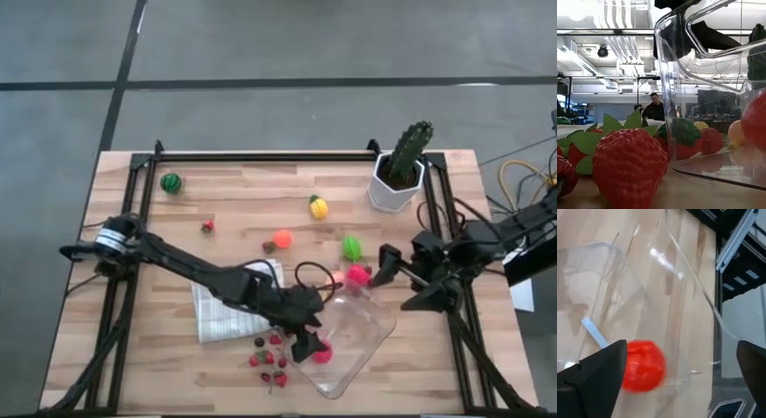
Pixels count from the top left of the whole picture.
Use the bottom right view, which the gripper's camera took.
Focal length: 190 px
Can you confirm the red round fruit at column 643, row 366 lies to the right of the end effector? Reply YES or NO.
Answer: NO
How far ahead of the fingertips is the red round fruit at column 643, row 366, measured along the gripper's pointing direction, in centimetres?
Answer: Only counting the approach direction, the red round fruit at column 643, row 366 is forward of the fingertip plane by 5.8 centimetres.
